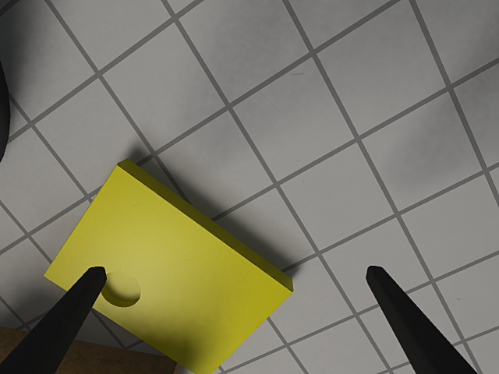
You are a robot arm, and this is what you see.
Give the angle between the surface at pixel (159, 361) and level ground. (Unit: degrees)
90
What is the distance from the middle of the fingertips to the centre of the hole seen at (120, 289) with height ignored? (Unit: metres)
0.064
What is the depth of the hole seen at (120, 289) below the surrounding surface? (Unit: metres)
0.005
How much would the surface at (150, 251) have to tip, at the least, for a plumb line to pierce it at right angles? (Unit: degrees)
0
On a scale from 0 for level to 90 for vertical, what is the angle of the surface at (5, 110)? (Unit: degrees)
90
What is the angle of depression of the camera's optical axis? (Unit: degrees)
73
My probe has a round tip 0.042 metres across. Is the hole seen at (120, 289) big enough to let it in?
No
